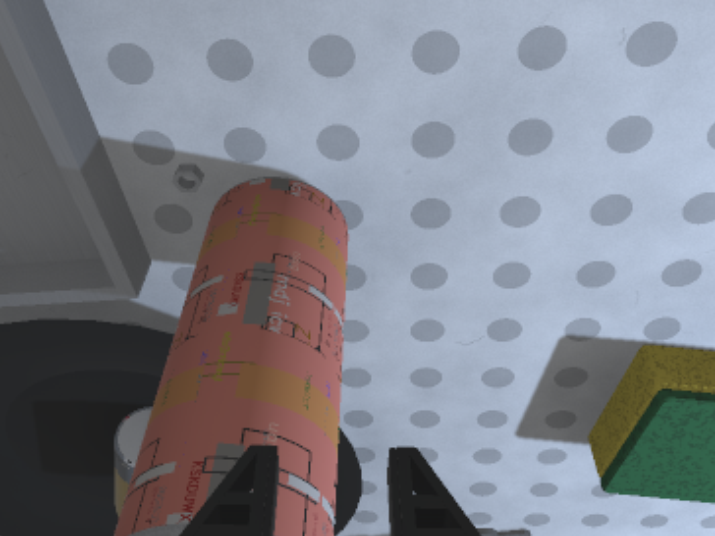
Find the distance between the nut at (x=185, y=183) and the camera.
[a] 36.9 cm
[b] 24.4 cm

[b] 24.4 cm

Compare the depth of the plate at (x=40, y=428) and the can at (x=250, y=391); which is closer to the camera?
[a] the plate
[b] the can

[b] the can

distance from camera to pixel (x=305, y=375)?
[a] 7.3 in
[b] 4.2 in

[a] 7.3 in

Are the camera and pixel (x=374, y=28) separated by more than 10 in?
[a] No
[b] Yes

[a] No

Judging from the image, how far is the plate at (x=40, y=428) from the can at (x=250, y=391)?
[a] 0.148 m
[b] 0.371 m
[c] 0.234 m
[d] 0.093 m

[c] 0.234 m

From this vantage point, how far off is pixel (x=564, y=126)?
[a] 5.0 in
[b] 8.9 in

[b] 8.9 in

